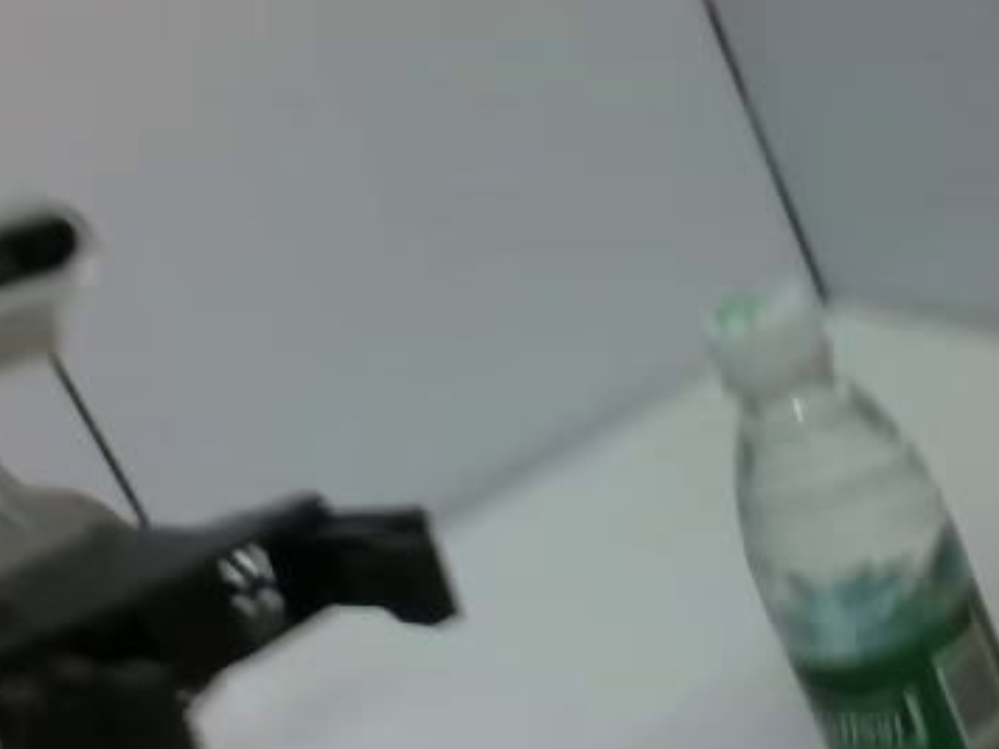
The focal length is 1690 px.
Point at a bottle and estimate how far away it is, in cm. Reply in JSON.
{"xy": [885, 652], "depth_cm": 47.4}
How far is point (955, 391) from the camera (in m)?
0.826
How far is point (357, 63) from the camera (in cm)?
89.6
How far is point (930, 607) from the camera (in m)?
0.474
